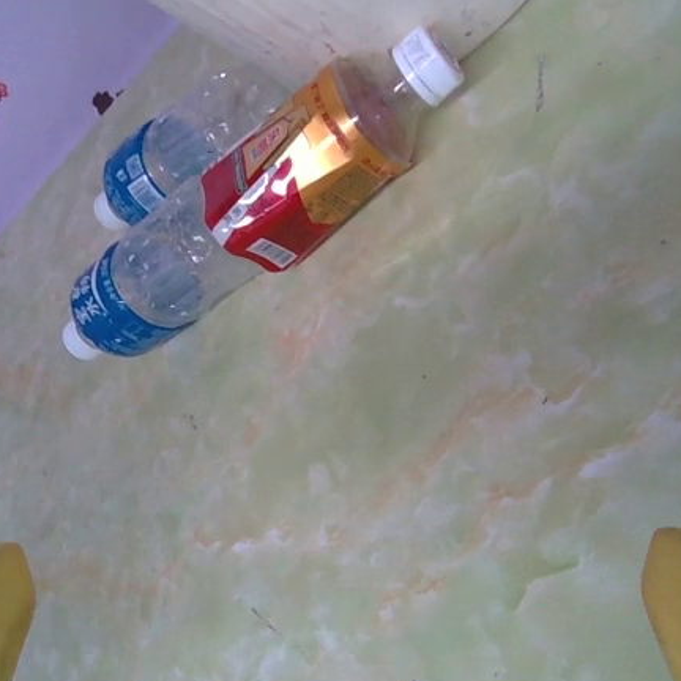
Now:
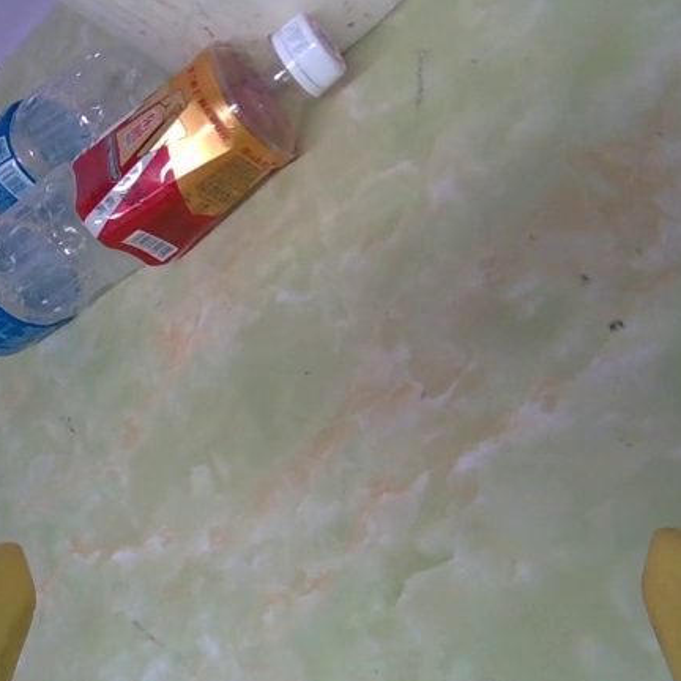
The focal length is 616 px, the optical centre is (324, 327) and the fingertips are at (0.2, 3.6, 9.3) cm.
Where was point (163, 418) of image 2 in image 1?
[281, 418]
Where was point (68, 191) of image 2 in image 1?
[197, 203]
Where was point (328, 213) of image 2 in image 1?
[446, 220]
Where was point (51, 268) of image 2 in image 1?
[179, 275]
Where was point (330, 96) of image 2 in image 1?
[447, 105]
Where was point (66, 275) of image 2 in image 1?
[193, 281]
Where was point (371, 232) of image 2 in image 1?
[490, 238]
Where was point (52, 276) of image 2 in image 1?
[180, 282]
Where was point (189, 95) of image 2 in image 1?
[313, 109]
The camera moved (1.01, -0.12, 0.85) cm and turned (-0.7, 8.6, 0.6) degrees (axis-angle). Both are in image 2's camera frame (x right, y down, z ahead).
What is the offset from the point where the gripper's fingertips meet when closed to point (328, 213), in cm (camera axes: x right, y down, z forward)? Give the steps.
In image 1: (446, 220)
Lens distortion: small
Corrected for the turn = (446, 220) rotated by (0.7, -8.6, -0.6) degrees = (351, 213)
Disparity in x = 351 - 328 = 23 px
Pixels from centre = 351 - 324 = 27 px
Depth = (focal length * move right - pixels from centre * move ahead) / disparity = (616 * 1.01 - 27 * 0.85) / 23 = (622.16 - 22.95) / 23 = 599.21 / 23 = 26.1 cm
Right of the camera = (x - centre x) * depth / focal length = (328 - 324) * 26.1 / 616 = 0.2 cm
Down from the camera = (y - centre y) * depth / focal length = (213 - 327) * 26.1 / 616 = -4.8 cm
Offset = (right, down, depth) - fingertips = (0.2, -4.8, 26.1) - (0.2, 3.6, 9.3) = (0.0, -8.4, 16.8) cm
Would the fingertips close on that exact spot? no
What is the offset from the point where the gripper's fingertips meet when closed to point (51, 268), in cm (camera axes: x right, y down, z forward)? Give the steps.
In image 1: (179, 275)
Lens distortion: small, but the point shifts too little to triangulate reliably
Depth ~ 30.1 cm
Right of the camera ~ -13.5 cm
Down from the camera ~ -2.9 cm
Offset = (right, down, depth) - fingertips = (-13.5, -2.9, 30.1) - (0.2, 3.6, 9.3) = (-13.7, -6.5, 20.8) cm
Would the fingertips close on that exact spot? no
